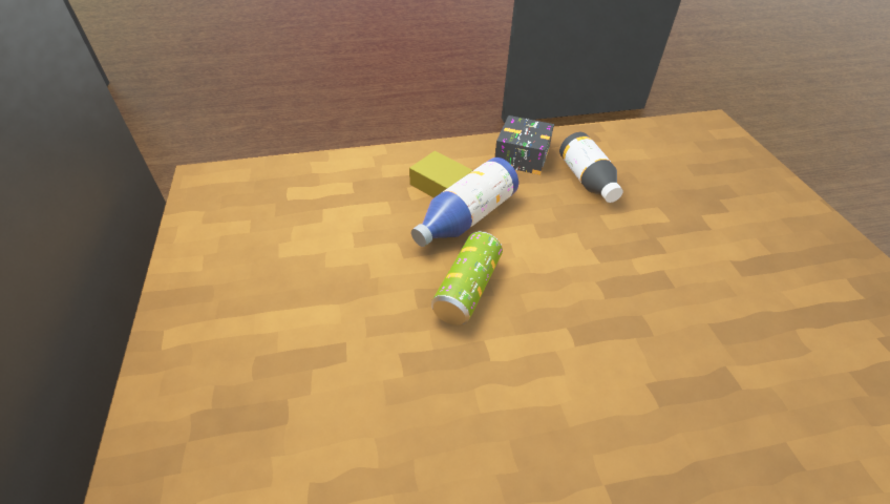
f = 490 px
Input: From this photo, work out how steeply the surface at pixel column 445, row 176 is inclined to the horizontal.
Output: 0°.
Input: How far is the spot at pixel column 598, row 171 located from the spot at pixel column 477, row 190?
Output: 21.1 centimeters.
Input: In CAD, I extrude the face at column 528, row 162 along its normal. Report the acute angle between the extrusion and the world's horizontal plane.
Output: 0°.
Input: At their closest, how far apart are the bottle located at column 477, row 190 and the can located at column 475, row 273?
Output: 1.9 centimeters.
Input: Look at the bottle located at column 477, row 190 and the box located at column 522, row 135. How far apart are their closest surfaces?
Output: 5.7 centimeters.
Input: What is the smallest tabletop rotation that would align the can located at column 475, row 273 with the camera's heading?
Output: 23°.
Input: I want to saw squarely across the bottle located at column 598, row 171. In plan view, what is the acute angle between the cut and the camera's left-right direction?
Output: 17°.
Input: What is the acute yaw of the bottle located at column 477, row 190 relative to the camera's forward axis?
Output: 41°.
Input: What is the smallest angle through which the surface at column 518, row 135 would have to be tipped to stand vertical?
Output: 90°.
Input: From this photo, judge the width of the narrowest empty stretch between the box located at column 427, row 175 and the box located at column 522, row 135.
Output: 7.5 centimeters.
